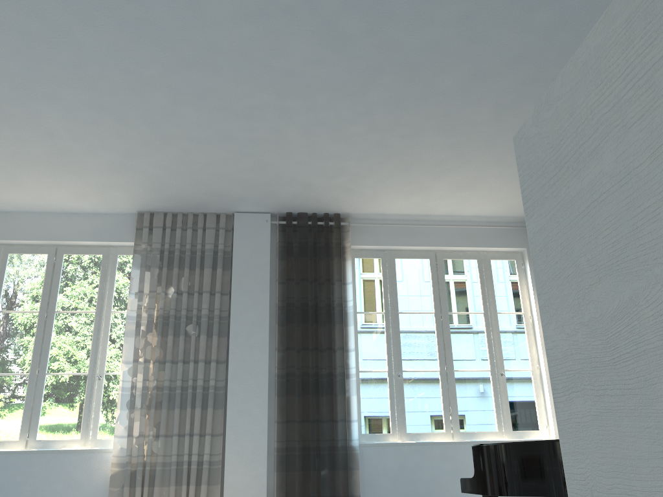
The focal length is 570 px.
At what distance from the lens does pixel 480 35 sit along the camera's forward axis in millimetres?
3611

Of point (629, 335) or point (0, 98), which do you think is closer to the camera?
point (629, 335)

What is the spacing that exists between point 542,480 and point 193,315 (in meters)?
3.51

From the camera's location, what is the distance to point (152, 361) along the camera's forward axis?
17.8 ft

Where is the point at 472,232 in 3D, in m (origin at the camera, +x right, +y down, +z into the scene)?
(1.54, -0.25, 6.29)

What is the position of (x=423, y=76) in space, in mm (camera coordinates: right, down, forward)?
(634, -1244, 3973)

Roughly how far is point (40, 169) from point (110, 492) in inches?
113

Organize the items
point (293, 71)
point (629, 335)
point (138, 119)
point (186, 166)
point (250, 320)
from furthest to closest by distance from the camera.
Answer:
point (250, 320), point (186, 166), point (138, 119), point (293, 71), point (629, 335)

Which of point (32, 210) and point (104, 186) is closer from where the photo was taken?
point (104, 186)

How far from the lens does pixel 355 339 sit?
5.84m

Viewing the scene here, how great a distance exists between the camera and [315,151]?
192 inches

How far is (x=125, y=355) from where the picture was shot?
17.7 feet

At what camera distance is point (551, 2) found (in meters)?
3.37

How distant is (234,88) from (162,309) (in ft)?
8.07

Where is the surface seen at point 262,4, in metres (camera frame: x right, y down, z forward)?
(-0.40, -1.46, 3.33)

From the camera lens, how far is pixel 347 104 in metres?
4.26

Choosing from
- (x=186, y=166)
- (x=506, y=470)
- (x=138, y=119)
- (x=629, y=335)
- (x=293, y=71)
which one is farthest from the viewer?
(x=186, y=166)

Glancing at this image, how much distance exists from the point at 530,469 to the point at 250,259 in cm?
340

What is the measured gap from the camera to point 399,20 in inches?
137

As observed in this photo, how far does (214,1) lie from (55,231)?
3512 millimetres

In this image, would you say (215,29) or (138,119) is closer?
(215,29)

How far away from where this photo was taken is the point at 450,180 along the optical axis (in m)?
5.44

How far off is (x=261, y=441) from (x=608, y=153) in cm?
516
